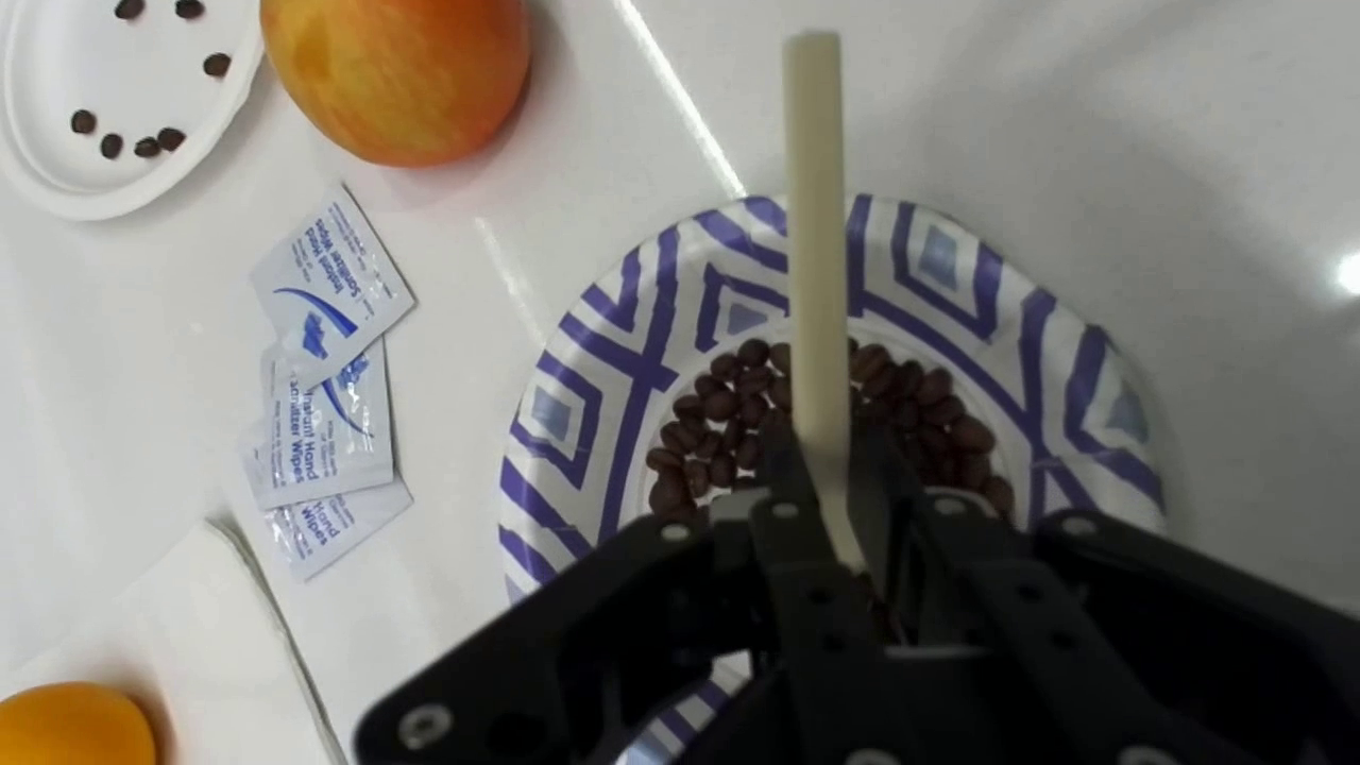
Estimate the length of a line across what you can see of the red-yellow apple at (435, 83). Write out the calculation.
True size ≈ 6.6 cm
Edges: (283, 83), (522, 83)
Size in pixels = 522 − 283 = 239 px
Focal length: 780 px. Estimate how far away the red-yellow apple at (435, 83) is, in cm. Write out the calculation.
Distance = focal length × true size / size in pixels = 780 × 6.6 / 239 = 21.5 cm
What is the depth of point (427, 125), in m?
0.23
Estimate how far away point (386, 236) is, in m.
0.27
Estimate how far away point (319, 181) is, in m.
0.28
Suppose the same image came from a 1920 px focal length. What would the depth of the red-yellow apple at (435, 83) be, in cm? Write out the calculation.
Distance = focal length × true size / size in pixels = 1920 × 6.6 / 239 = 53.0 cm
